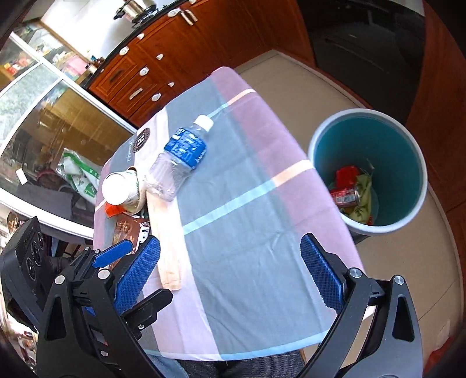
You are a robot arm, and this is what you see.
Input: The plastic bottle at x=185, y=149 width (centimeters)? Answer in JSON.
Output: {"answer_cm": 6.0}
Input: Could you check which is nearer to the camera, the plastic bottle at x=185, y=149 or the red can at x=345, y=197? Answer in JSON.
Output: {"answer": "plastic bottle"}
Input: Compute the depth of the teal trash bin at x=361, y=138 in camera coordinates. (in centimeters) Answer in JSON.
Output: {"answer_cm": 30.2}
